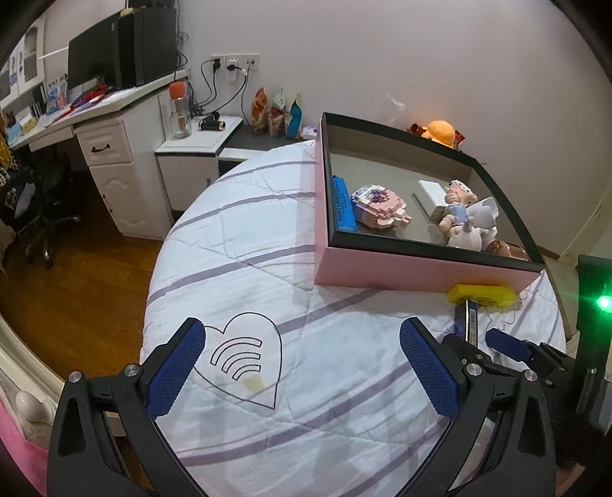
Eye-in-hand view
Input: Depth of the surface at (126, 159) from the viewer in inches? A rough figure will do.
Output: 26
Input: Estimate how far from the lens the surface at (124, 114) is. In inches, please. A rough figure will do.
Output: 21
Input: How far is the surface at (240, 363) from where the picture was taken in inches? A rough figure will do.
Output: 5
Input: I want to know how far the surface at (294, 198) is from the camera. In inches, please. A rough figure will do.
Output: 10
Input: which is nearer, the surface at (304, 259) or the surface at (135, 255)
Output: surface at (304, 259)
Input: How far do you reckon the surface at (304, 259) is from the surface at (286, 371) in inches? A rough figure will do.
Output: 4
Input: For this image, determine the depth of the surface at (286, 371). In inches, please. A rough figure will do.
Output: 5
